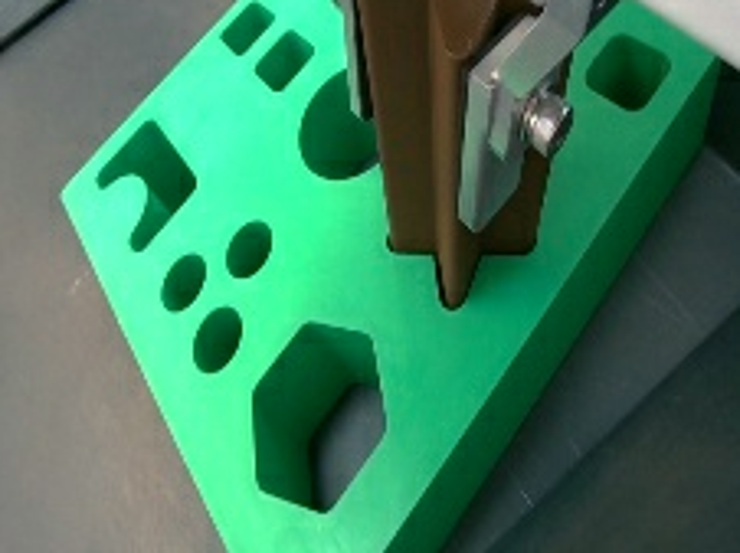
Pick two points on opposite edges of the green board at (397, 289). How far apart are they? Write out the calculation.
True size: about 22.2 cm
Edges: (133, 117), (541, 383)
Apparent size = sqrt((541 - 133)^2 + (383 - 117)^2) = 487 px
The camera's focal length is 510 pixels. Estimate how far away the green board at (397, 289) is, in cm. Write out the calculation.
Distance from the camera = focal length * true size / apparent size = 510 * 22.2 / 487 = 23.2 cm
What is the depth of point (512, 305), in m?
0.172
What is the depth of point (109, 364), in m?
0.280
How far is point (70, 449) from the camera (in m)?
0.265
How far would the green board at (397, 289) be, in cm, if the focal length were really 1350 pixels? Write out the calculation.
Distance from the camera = focal length * true size / apparent size = 1350 * 22.2 / 487 = 61.5 cm
